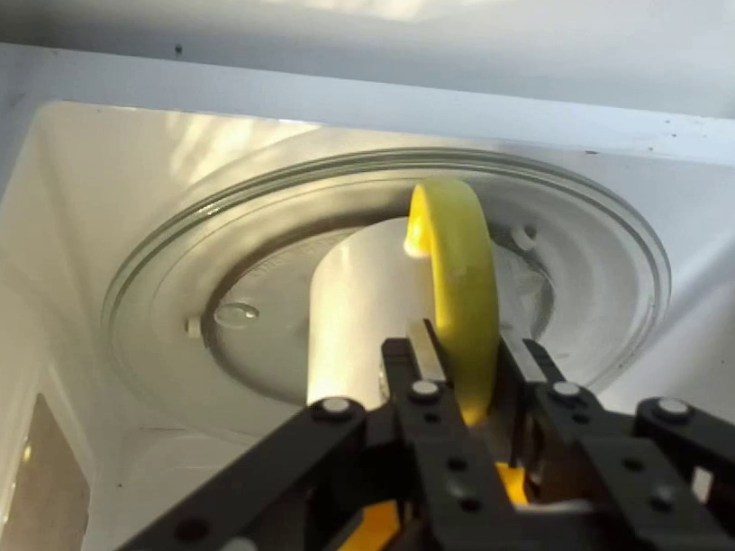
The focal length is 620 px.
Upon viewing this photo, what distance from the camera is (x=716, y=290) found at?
289 mm

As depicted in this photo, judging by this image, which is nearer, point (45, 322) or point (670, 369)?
point (45, 322)

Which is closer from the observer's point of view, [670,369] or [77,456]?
[77,456]

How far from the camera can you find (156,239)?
0.228 meters

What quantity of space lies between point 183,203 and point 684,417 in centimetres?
18.0

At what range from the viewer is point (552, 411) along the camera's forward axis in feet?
0.399

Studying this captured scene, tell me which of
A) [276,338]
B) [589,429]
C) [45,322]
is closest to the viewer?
[589,429]

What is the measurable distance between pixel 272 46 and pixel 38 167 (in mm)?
95

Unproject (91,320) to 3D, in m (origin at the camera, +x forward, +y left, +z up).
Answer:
(0.268, 0.123, -0.020)

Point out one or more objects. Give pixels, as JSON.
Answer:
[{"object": "mug", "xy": [361, 314]}]

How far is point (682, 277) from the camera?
29.0 cm

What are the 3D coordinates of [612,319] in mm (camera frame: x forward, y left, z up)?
(311, -121, -22)

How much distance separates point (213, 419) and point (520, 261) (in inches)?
8.22

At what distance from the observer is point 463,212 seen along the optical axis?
16.8 centimetres

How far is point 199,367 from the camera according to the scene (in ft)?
1.055

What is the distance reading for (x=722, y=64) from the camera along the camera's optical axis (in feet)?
0.848

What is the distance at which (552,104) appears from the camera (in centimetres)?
24.6

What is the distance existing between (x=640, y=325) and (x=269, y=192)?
201 millimetres
